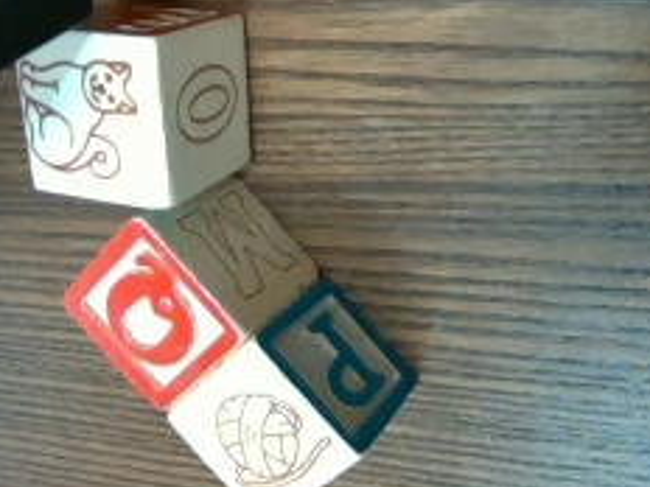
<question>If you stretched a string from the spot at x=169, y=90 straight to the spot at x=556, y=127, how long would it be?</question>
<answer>66 mm</answer>
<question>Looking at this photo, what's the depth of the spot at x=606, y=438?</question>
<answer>173 mm</answer>
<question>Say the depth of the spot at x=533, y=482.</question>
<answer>185 mm</answer>
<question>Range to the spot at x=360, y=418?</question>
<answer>171 mm</answer>
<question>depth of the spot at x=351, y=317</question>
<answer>185 mm</answer>
